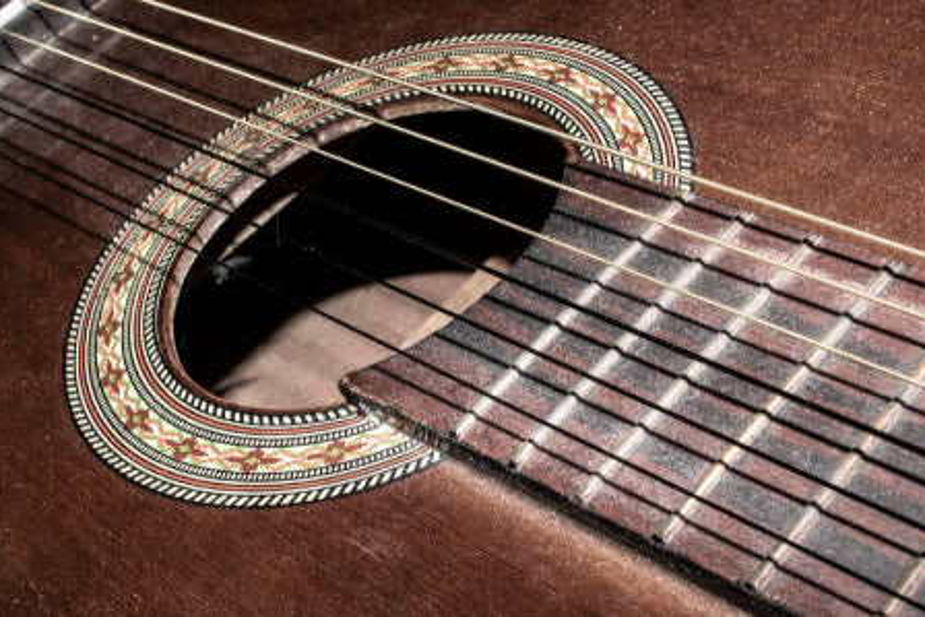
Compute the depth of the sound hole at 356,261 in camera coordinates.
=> 38.9 cm
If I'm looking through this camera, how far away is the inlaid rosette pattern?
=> 30.2 cm
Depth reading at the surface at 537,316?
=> 25.6 cm
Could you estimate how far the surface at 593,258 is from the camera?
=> 26.0 cm
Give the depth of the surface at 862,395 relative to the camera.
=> 23.5 cm
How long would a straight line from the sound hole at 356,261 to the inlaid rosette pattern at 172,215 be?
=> 9.2 cm
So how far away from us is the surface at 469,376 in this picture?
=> 25.3 cm
